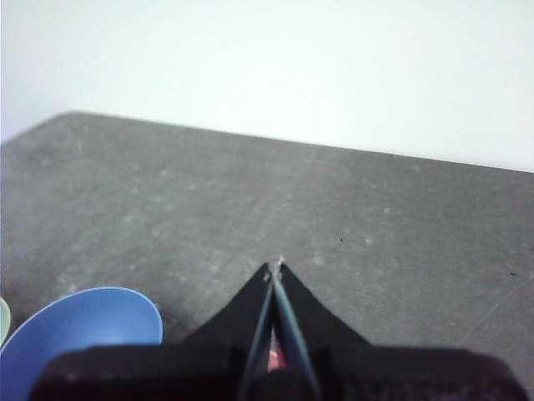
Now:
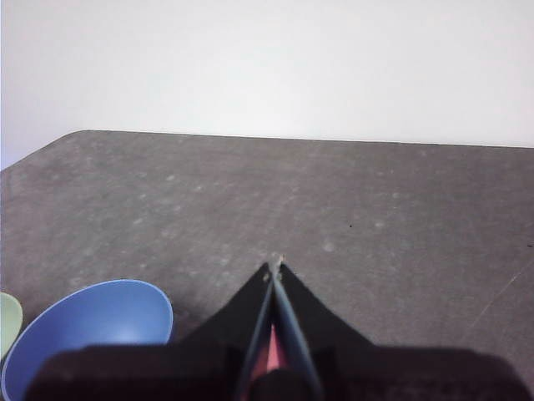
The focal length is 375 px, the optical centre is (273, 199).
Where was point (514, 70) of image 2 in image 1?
[513, 94]
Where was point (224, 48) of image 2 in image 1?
[227, 44]
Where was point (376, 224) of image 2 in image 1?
[366, 240]
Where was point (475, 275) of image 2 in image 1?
[458, 301]
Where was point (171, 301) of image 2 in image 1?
[159, 307]
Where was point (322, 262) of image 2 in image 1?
[311, 276]
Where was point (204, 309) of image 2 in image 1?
[192, 317]
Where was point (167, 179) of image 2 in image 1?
[160, 174]
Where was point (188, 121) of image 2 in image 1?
[184, 113]
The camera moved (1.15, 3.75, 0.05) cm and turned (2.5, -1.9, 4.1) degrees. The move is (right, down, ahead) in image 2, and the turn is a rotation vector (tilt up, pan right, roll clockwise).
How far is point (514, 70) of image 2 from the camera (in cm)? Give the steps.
In image 1: (513, 94)
Lens distortion: small
Without the rotation = (513, 94) rotated by (-2.5, 1.9, -4.1) degrees = (520, 92)
Parallax in y = 92 - 70 = 22 px
Pixels from centre = 92 - 199 = -107 px
Depth = (focal length × move down - pixels from centre × move ahead) / parallax = (375 × 3.75 - (-107) × 0.05) / 22 = (1406.25 - (-5.35)) / 22 = 1411.6 / 22 = 64.2 cm
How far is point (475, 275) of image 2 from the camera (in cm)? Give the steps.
In image 1: (458, 301)
Lens distortion: small
Without the rotation = (458, 301) rotated by (-2.5, 1.9, -4.1) degrees = (484, 306)
Parallax in y = 306 - 275 = 31 px
Pixels from centre = 306 - 199 = 107 px
Depth = (focal length × move down - pixels from centre × move ahead) / parallax = (375 × 3.75 - 107 × 0.05) / 31 = (1406.25 - 5.35) / 31 = 1400.9 / 31 = 45.2 cm
